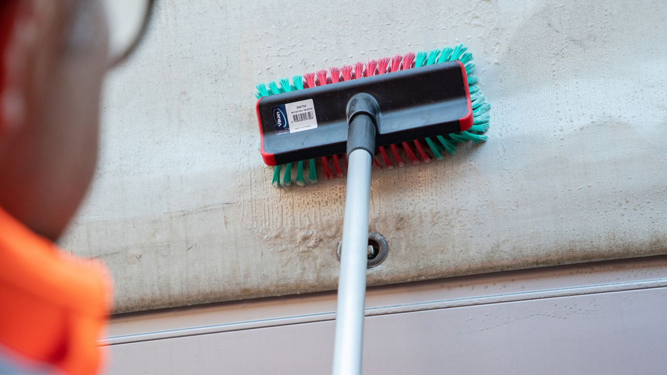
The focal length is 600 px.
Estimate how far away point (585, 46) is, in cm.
73.8
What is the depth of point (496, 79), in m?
0.755
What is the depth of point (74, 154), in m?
0.303
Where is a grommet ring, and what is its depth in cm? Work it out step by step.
Pixel: (373, 249)
Edges: (335, 254), (388, 247)
Span in the image = sqrt((388 - 335)^2 + (254 - 247)^2) = 53 px
Physical span ≈ 6.5 cm
Depth = focal length * physical span / span in the image = 600 * 6.5 / 53 = 73.6 cm
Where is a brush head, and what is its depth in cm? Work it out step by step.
Pixel: (403, 119)
Edges: (261, 133), (479, 93)
Span in the image = sqrt((479 - 261)^2 + (133 - 93)^2) = 222 px
Physical span ≈ 27.3 cm
Depth = focal length * physical span / span in the image = 600 * 27.3 / 222 = 73.8 cm
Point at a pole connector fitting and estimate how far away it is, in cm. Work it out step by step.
Pixel: (362, 123)
Edges: (361, 148), (363, 93)
Span in the image = sqrt((363 - 361)^2 + (148 - 93)^2) = 55 px
Physical span ≈ 6.5 cm
Depth = focal length * physical span / span in the image = 600 * 6.5 / 55 = 70.9 cm
